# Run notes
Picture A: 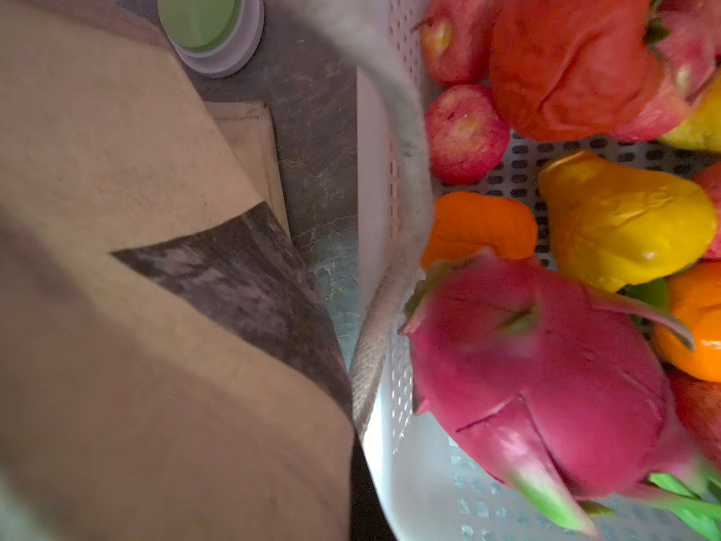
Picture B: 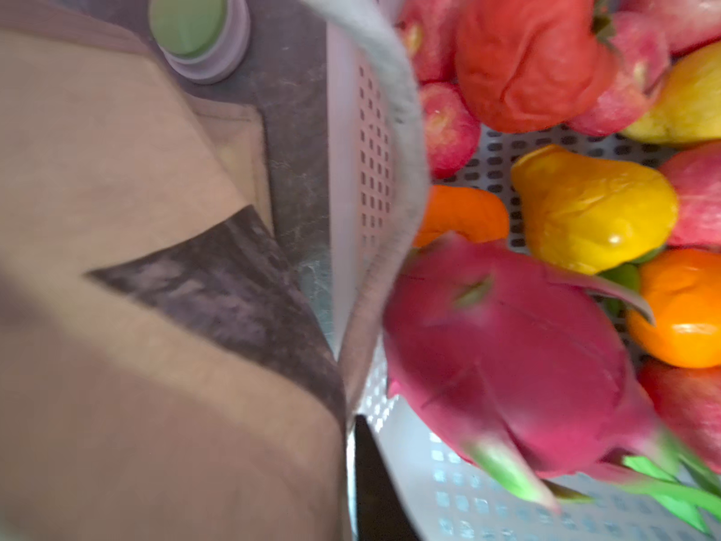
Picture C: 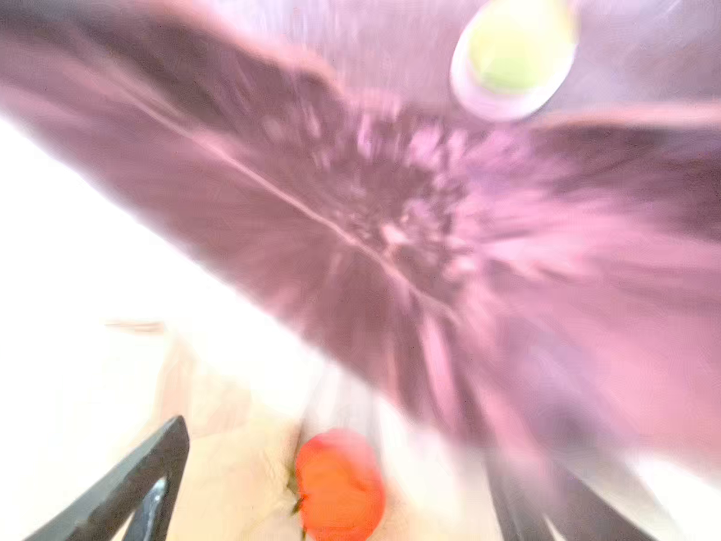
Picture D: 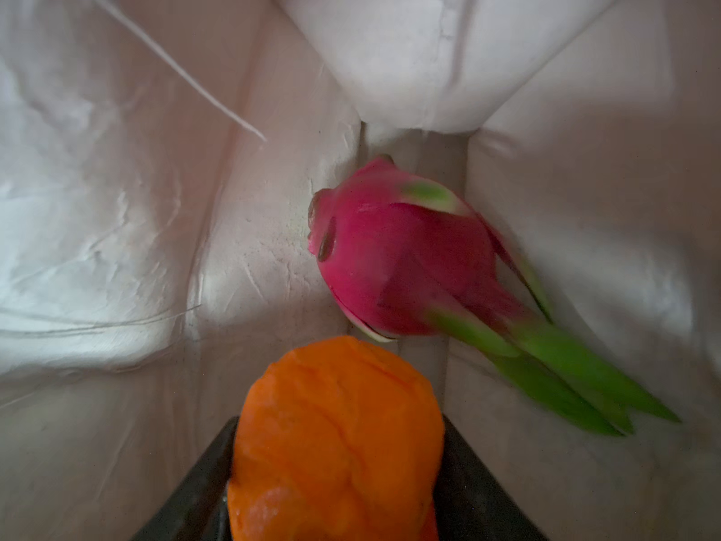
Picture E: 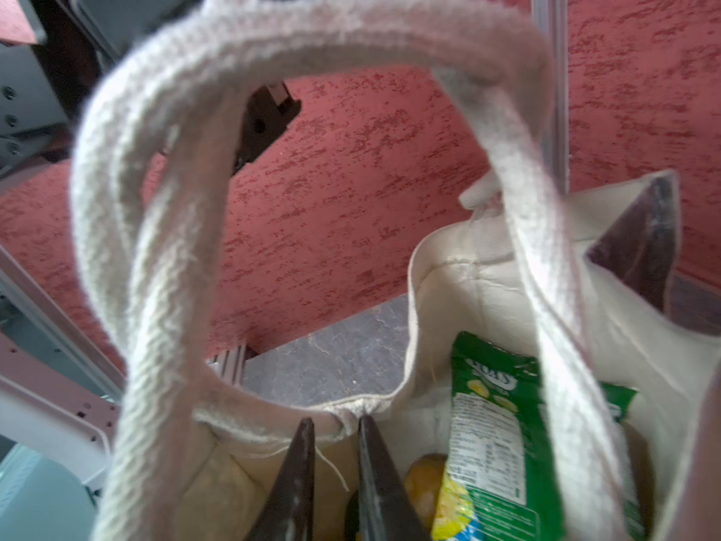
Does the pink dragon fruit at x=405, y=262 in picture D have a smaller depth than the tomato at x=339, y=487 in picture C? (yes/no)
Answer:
Yes.
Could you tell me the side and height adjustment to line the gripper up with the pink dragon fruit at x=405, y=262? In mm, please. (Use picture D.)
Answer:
right 35, up 26
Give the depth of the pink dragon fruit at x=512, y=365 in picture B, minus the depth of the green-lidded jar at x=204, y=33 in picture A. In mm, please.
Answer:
-135
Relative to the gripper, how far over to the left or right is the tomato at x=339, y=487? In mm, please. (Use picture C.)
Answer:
right 7
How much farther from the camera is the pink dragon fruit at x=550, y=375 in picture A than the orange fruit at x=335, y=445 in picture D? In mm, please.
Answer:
33
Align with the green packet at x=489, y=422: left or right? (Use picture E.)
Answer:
right
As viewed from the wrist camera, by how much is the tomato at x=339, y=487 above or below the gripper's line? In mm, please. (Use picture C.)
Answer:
down 133
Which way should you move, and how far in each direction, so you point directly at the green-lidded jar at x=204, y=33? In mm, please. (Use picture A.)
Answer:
left 97, up 131
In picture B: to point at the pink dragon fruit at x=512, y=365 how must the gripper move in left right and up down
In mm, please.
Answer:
right 63, up 12
